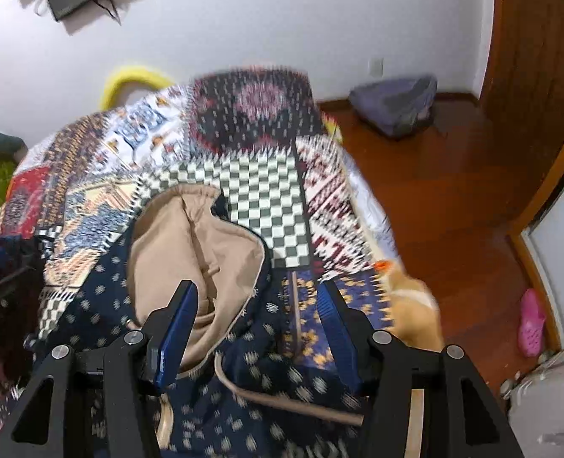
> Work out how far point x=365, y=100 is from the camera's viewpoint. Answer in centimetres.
about 106.3 cm
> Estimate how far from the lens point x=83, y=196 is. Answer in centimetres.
about 37.2 cm
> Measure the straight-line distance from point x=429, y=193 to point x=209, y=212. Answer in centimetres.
about 96.7 cm
